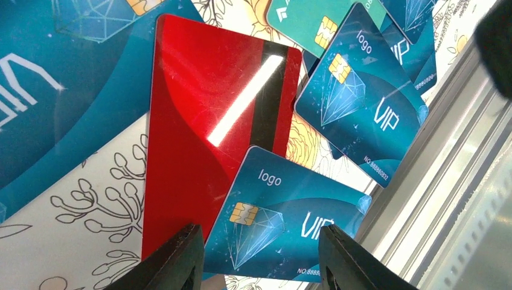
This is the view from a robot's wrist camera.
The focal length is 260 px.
Coming at the red card at (226,72) from the side opposite the teal card at (306,19): is that the right or left in the camera image?
A. left
B. right
Answer:
A
From the camera's viewpoint, would 'go left of the teal card at (306,19)' be a good hint for finding the red card at (226,72)?
A. no
B. yes
Answer:
B
